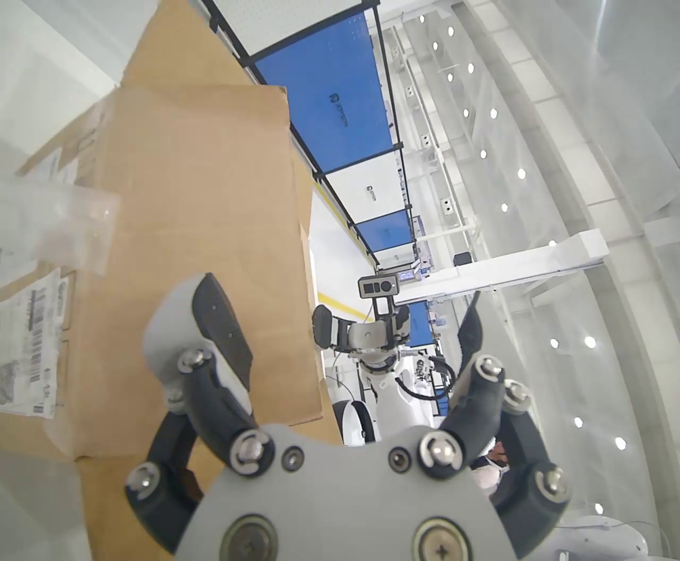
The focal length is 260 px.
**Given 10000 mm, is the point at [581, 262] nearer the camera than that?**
Yes.

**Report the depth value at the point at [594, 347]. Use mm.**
Approx. 4443 mm.

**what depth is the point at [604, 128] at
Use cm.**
Approx. 378.4 cm.

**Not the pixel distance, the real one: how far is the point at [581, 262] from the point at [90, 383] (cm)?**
Approx. 585.9 cm.

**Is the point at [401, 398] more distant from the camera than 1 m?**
No.

